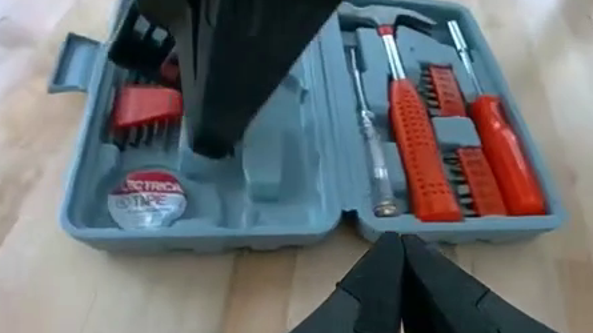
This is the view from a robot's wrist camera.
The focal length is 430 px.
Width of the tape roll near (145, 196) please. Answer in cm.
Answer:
3.4cm.
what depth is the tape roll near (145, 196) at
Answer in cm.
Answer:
20.1cm.
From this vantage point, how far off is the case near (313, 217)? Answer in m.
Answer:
0.216m.
